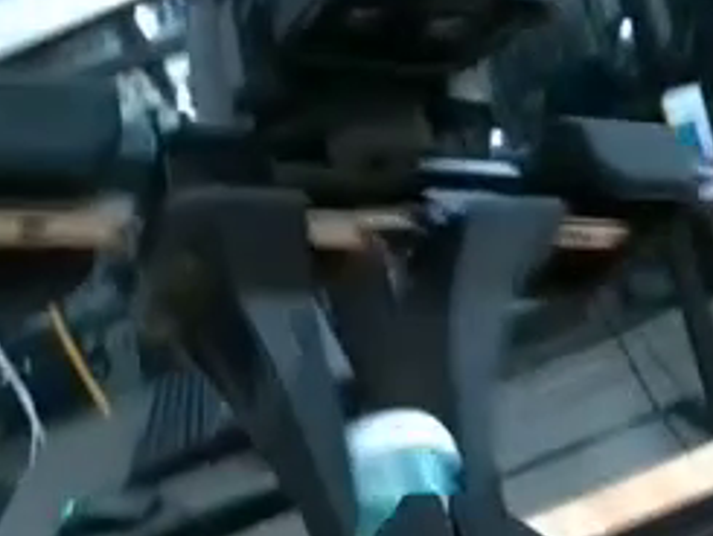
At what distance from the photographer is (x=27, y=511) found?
1119mm

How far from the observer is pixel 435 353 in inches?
8.30

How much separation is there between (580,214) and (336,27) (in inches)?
3.11

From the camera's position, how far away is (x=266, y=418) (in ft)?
0.64

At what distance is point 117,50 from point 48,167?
3453mm

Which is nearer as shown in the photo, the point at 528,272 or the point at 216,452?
the point at 528,272

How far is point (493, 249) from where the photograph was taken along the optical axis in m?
0.22

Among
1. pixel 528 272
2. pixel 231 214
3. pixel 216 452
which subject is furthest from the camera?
pixel 216 452

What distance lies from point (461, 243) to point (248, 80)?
59mm

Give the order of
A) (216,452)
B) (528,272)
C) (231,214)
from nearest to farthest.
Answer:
(231,214) < (528,272) < (216,452)

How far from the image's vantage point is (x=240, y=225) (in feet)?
0.66

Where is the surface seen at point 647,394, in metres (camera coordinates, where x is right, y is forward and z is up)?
(1.006, 3.222, -0.440)

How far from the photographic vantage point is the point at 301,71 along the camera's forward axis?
21.6 cm

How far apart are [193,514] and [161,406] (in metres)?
0.41

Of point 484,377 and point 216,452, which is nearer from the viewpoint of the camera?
point 484,377

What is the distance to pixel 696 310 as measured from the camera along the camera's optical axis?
271.0 cm

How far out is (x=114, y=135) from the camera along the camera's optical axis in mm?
200

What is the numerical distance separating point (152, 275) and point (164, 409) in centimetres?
114.4

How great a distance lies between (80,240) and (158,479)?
0.90 meters

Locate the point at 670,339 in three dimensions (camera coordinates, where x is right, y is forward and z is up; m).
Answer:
(1.206, 3.598, -0.277)

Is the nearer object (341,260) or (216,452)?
(341,260)

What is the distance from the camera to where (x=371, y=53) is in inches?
8.65

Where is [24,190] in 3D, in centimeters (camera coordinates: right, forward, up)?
(-6.6, 19.2, 1.5)
